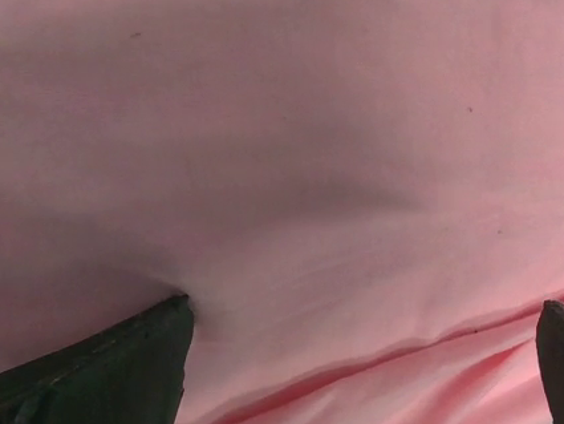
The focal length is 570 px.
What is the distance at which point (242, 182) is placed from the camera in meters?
0.14

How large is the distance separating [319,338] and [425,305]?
39 mm

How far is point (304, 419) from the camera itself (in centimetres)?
19.5

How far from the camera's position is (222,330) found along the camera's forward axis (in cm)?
16.6

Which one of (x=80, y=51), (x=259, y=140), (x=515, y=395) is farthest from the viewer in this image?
(x=515, y=395)

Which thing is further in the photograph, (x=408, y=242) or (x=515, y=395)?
(x=515, y=395)

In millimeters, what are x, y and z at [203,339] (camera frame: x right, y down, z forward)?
(-21, 36, 165)

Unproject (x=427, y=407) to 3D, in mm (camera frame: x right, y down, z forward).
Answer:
(58, 77, 218)

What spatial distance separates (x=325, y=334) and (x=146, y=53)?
101 mm

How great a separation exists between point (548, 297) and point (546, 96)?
92 millimetres

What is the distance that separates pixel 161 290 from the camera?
15.2 cm

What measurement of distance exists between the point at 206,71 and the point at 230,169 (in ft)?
0.08

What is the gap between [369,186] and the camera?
0.16 metres

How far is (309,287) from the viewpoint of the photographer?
16.9cm

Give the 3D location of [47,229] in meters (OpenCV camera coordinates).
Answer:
(-0.049, 0.004, 0.135)

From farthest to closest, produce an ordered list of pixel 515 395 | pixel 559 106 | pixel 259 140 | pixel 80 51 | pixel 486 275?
1. pixel 515 395
2. pixel 486 275
3. pixel 559 106
4. pixel 259 140
5. pixel 80 51

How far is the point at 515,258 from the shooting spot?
0.637ft

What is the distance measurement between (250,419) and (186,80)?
0.372 ft

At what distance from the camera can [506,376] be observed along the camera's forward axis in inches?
9.06

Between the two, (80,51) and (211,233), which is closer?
(80,51)

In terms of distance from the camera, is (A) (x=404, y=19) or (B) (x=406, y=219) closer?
(A) (x=404, y=19)

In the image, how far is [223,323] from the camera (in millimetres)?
165

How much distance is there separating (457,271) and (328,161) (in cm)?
7.0
